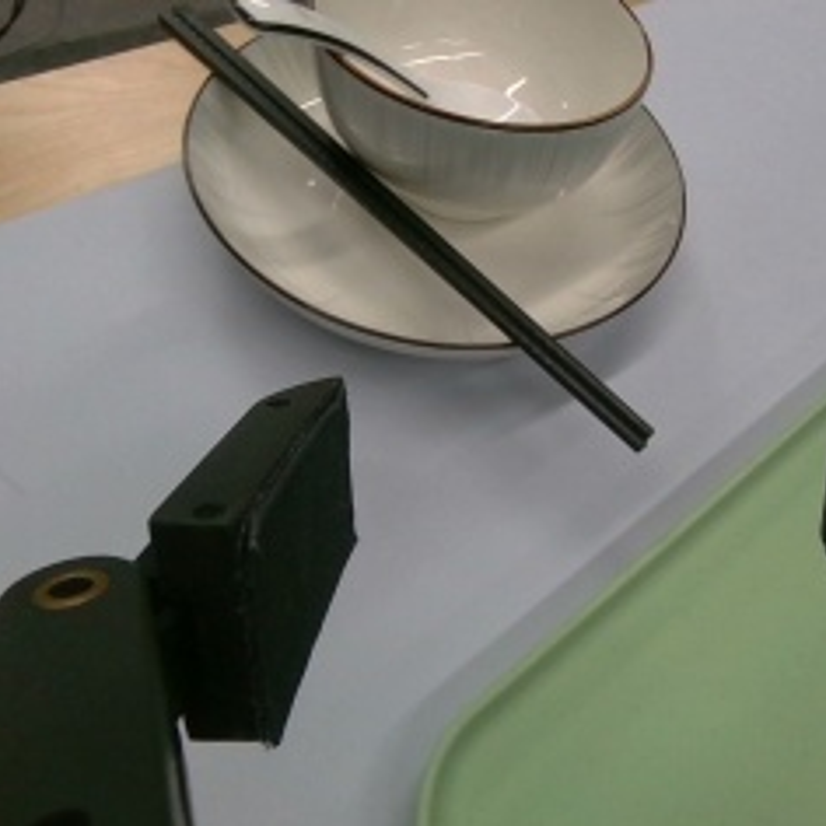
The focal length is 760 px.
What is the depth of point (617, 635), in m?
0.219
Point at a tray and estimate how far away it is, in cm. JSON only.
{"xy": [722, 712], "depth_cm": 21.3}
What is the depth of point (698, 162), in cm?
35.2
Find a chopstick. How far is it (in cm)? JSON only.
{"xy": [197, 40], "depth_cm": 27.5}
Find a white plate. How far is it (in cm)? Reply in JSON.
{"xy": [572, 257], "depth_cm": 29.1}
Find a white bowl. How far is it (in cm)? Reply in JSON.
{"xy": [533, 68], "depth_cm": 29.4}
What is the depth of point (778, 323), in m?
0.306
